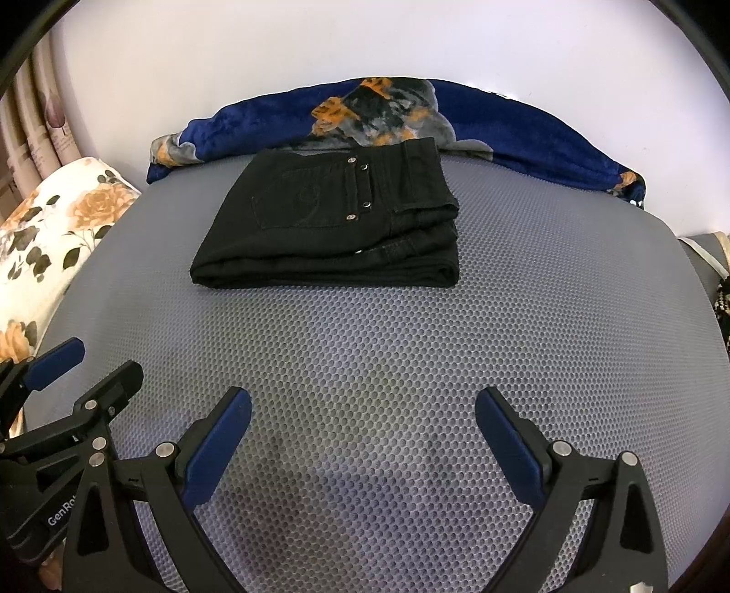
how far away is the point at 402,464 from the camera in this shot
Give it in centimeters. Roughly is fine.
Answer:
16 cm
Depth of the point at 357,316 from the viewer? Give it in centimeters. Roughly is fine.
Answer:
23 cm
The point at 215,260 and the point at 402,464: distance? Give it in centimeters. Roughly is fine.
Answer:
23 cm
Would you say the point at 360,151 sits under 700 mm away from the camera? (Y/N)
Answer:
Y
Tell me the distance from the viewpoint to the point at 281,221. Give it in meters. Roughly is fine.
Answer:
0.27 m
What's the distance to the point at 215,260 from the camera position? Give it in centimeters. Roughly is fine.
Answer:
23 cm
